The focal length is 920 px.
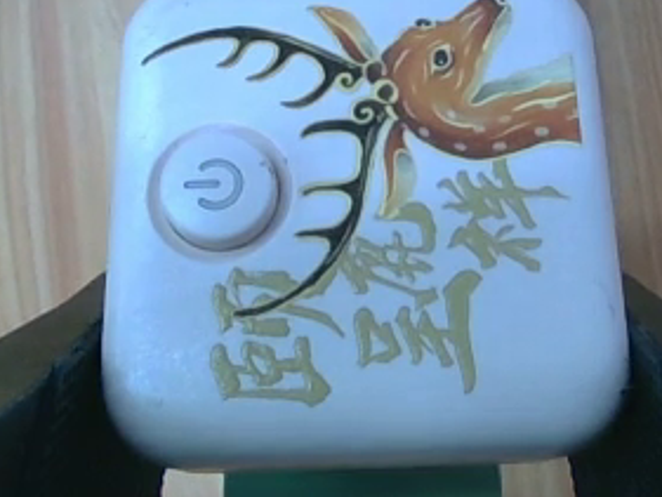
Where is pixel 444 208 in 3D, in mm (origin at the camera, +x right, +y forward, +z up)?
(12, 96, 4)

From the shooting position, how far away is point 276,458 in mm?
95

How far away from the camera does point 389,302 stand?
9.4cm

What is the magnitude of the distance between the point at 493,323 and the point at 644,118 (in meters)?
0.142

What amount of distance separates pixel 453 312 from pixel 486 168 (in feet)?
0.052

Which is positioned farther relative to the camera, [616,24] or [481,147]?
[616,24]

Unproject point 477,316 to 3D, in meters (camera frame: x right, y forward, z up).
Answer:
(0.015, 0.093, -0.007)

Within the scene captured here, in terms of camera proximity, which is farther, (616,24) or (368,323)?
(616,24)

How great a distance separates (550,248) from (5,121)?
20.0 cm

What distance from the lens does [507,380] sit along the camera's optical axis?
0.092 metres

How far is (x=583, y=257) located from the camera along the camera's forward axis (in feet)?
0.311

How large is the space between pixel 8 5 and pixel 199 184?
0.187 meters

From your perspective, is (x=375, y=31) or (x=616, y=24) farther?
(x=616, y=24)

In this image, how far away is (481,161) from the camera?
97mm

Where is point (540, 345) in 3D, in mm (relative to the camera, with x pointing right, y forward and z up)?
(21, 93, -10)

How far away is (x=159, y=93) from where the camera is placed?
101 millimetres

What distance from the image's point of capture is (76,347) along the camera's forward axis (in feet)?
0.333

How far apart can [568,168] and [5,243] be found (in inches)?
7.75

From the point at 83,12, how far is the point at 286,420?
0.619ft

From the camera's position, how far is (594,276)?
0.095m

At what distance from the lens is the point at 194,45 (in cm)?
10.2
